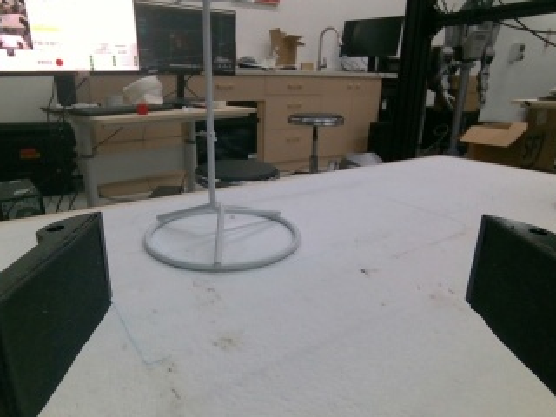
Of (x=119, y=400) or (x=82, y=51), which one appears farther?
(x=82, y=51)

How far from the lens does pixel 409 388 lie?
7.16 inches

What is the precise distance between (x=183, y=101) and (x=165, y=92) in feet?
1.044

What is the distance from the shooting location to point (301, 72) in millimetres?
2951

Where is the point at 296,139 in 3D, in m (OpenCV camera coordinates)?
(0.141, -0.561, 3.106)

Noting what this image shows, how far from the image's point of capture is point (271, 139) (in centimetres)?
298.0

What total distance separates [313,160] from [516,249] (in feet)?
7.197

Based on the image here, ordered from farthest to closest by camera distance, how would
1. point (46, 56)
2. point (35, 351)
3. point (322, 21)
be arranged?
point (322, 21)
point (46, 56)
point (35, 351)

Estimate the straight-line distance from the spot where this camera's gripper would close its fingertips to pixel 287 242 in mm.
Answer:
223

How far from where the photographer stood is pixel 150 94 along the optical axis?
1749 mm

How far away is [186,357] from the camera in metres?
0.193

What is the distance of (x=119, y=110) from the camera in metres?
1.480

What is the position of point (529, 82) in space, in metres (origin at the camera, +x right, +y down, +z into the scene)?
(2.420, -1.222, 3.819)

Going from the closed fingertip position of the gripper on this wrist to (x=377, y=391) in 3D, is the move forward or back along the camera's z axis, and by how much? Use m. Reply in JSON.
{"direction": "forward", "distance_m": 0.064}

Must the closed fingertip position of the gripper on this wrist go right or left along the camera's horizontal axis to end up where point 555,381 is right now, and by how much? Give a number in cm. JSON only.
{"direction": "right", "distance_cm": 4.9}

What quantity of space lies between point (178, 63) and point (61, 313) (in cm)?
191.6

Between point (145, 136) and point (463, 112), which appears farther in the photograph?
point (463, 112)

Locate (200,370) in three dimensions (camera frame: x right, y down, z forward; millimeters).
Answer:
(-39, 80, 184)

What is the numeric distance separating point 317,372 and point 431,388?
0.054 meters

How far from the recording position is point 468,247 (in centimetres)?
33.9

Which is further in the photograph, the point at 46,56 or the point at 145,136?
the point at 145,136

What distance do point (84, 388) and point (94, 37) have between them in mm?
1702

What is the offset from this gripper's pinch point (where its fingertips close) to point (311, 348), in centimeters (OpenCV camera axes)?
(1.7, 6.8, 9.1)

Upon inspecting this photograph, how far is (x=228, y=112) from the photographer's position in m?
1.656

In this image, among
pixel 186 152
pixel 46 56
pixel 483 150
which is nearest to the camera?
pixel 46 56

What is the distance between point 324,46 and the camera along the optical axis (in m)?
3.501

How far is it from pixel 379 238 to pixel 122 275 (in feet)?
0.732
